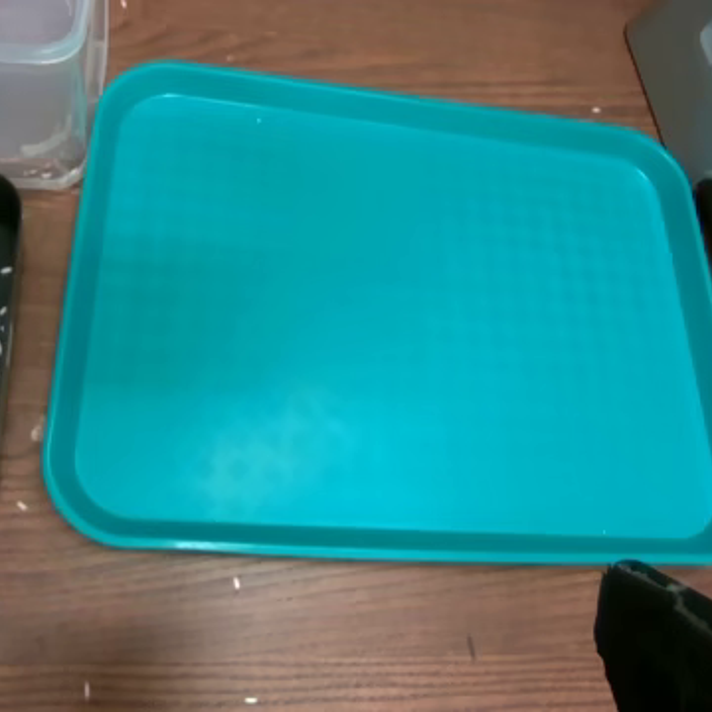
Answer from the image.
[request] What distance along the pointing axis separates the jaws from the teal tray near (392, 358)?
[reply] 11 inches.
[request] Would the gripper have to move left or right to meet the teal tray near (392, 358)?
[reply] Right.
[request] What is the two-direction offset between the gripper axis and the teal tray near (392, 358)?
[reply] Right: 2 inches and down: 4 inches.
